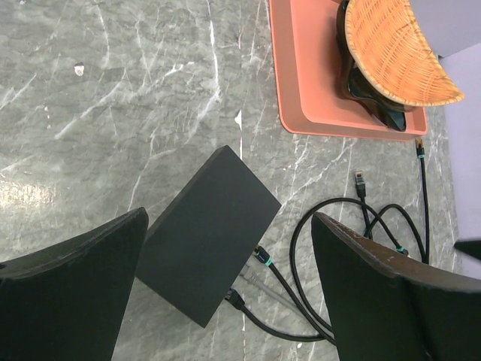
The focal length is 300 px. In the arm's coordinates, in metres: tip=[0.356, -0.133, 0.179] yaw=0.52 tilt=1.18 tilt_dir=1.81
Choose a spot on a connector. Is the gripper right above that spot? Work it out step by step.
Connector: pixel (233, 297)
Going straight down, the gripper lands at: (138, 229)
Gap right in the picture ≈ 0.101 m
Gap up in the picture ≈ -0.067 m
Picture right, in the arm's axes = (cos(yaw), sin(yaw)) = (cos(0.52), sin(0.52)) = (0.868, 0.497)
Picture up, in the arm's axes = (-sin(yaw), cos(yaw)) = (-0.497, 0.868)
Move = gap right * picture right + gap up * picture up = 0.101 * (0.868, 0.497) + (-0.067) * (-0.497, 0.868) = (0.121, -0.008) m
New position = tip + move = (0.356, -0.133) + (0.121, -0.008) = (0.477, -0.141) m
Distance to move = sqrt(0.121^2 + (-0.008)^2) = 0.121 m
Lined up (within 0.02 m)? 0.121 >= 0.02, so no
